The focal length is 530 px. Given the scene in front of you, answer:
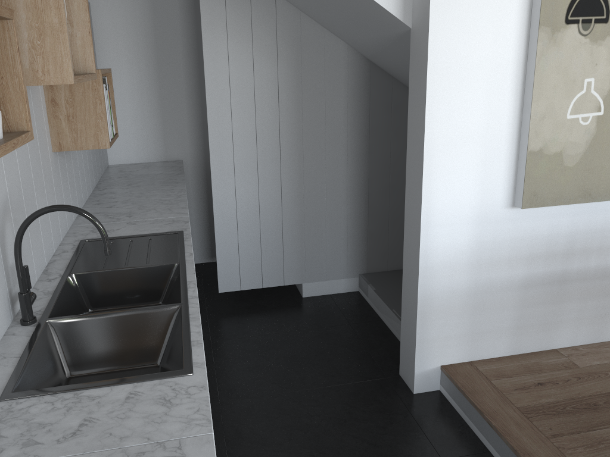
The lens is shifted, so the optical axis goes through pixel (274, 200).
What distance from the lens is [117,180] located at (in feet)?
11.7

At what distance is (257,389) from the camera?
8.89ft

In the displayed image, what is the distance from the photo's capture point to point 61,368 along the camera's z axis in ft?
5.19

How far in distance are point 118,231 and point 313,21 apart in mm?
1778

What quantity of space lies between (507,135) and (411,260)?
2.36 feet

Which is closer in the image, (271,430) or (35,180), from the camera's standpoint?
(35,180)

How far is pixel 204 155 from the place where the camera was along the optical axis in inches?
166

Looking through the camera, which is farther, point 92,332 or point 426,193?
point 426,193

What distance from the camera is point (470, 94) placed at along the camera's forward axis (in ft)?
7.50

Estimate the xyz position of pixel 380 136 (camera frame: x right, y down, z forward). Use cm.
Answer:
(71, -43, 354)

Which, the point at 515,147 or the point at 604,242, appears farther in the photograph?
the point at 604,242

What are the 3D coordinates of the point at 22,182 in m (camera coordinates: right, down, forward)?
(-0.88, -0.06, 1.83)

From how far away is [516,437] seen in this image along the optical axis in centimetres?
211

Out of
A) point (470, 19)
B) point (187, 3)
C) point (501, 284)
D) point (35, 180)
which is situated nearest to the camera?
point (35, 180)

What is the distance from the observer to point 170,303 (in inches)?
74.7

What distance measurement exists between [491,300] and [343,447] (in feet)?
3.29

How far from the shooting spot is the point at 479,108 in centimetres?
231

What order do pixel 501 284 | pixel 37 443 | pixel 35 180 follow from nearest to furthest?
pixel 37 443 → pixel 35 180 → pixel 501 284

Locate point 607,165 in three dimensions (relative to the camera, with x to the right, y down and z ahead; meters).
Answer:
(1.54, -0.16, 2.44)

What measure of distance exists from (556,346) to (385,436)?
3.54 feet

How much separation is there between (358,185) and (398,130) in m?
0.45

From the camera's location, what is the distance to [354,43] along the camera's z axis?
3212 mm

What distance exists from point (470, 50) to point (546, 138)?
0.53m
